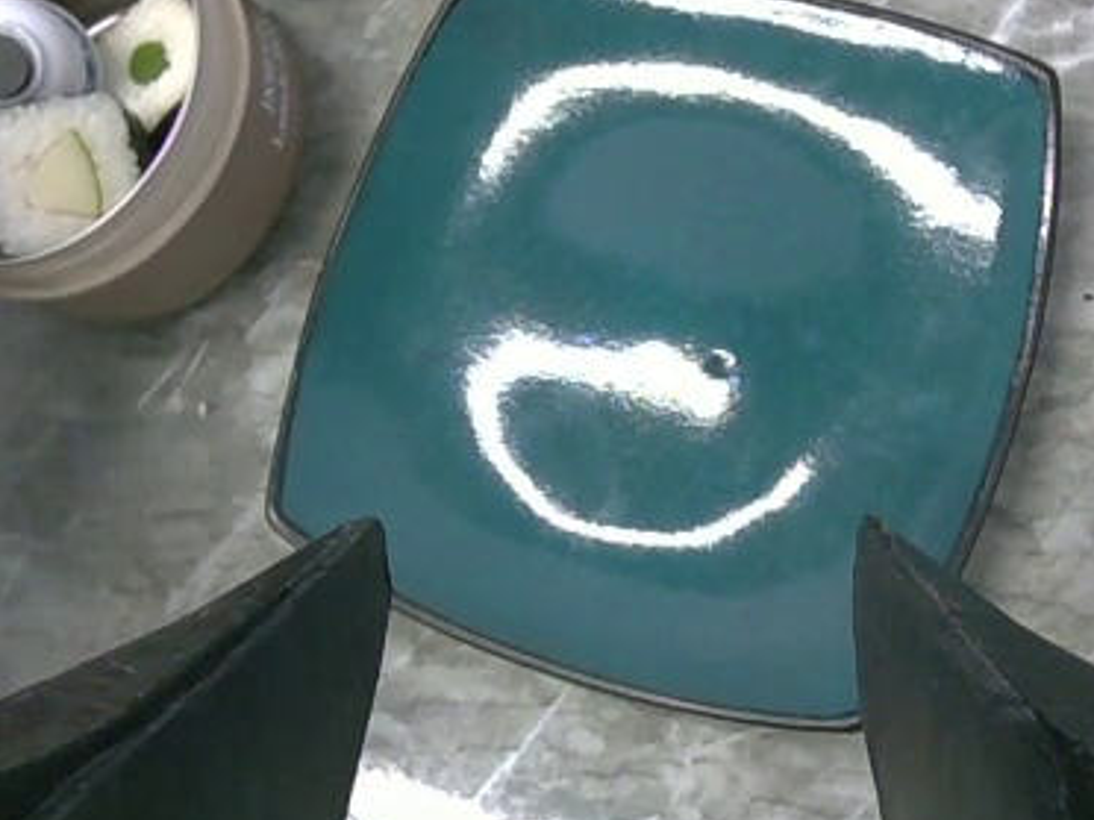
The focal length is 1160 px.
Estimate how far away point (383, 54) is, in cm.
35.4
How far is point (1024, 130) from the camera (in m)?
0.280
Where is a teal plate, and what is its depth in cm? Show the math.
Location: (680, 298)
Edges: (337, 248), (1016, 418)
Apparent size = sqrt((1016 - 337)**2 + (418 - 248)**2) = 700 px
Real size ~ 18.5 cm
Depth = focal length * real size / apparent size = 1160 * 18.5 / 700 = 30.7 cm
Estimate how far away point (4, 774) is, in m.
0.068
